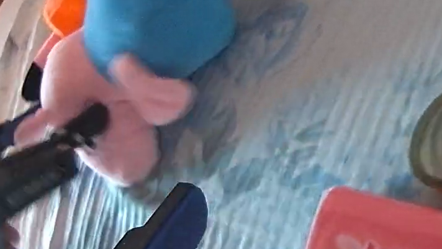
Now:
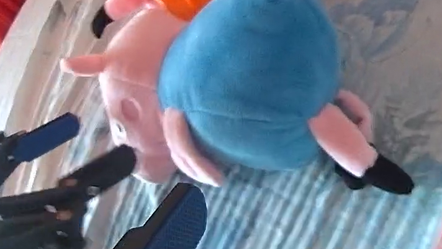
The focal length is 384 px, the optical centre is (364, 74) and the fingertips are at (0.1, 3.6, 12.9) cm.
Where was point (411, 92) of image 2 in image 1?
[300, 104]
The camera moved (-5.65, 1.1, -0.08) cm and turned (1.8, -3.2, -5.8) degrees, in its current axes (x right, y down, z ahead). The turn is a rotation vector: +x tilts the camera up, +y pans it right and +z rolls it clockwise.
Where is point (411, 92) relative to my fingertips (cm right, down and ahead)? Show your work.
Same point in image 1: (300, 104)
Lens distortion: small
Without the rotation = (300, 104) rotated by (-1.8, 3.2, 5.8) degrees = (318, 110)
Shift in x = 318 - 411 = -93 px
Pixels from centre = 318 - 364 = -46 px
Depth = (focal length × move right - pixels from centre × move ahead) / shift = (384 × (-5.65) - (-46) × (-0.08)) / (-93) = (-2169.6 - 3.68) / (-93) = -2173.28 / (-93) = 23.4 cm
Right of the camera = (x - centre x) × depth / focal length = (411 - 364) × 23.4 / 384 = 2.9 cm
Down from the camera = (y - centre y) × depth / focal length = (92 - 74) × 23.4 / 384 = 1.1 cm
From the fingertips = (right, down, depth) - fingertips = (2.9, 1.1, 23.4) - (0.1, 3.6, 12.9) = (2.8, -2.5, 10.5) cm
If I closed now, would that point be between the fingertips? no
